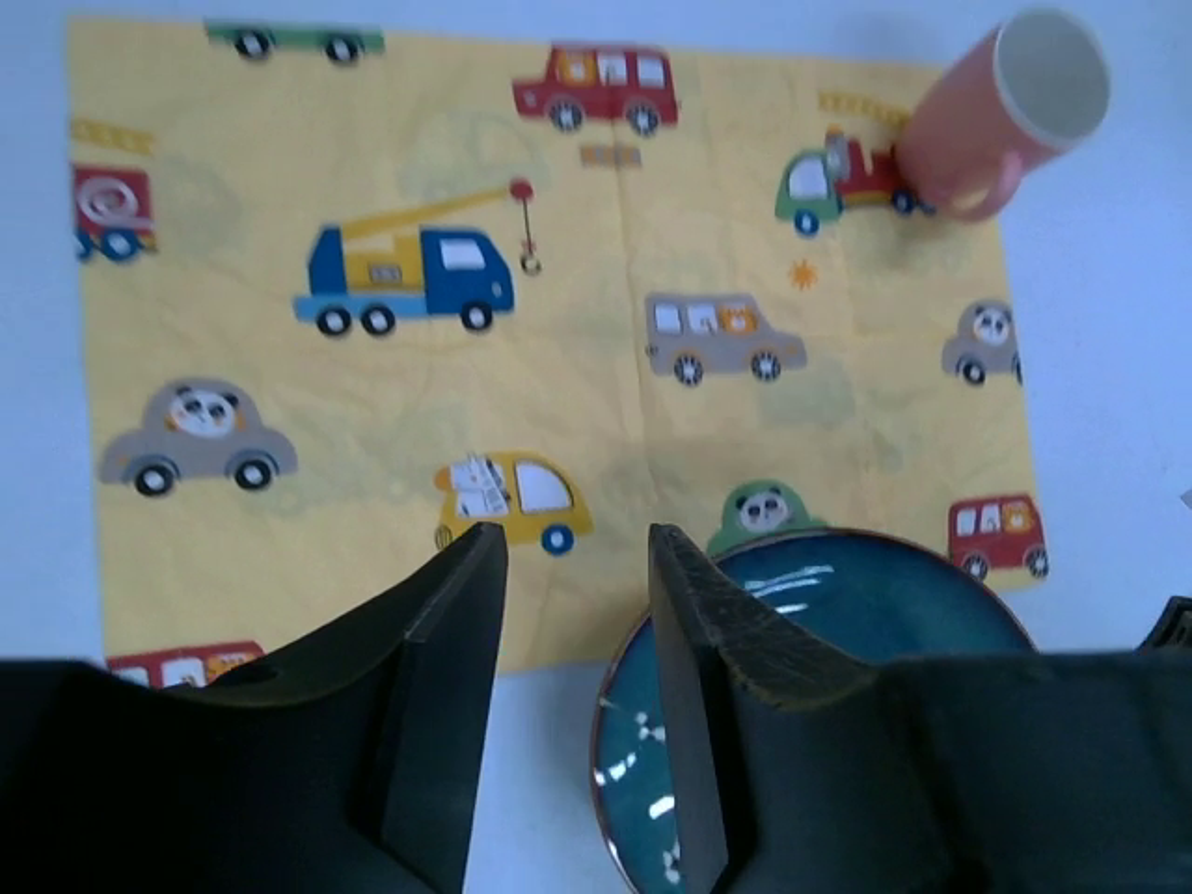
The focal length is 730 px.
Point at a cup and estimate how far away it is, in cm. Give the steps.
Pixel: (954, 149)
Edge pixels: (960, 60), (1043, 160)
Apparent size = √((1043 - 960)² + (160 - 60)²) = 130 px
Actual size ≈ 7.6 cm
Depth = focal length · actual size / apparent size = 730 · 7.6 / 130 = 42.7 cm
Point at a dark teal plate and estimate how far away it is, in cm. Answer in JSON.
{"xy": [876, 595], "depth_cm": 32.9}
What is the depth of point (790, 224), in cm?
46.2
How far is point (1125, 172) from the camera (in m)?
0.54
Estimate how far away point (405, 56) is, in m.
0.41
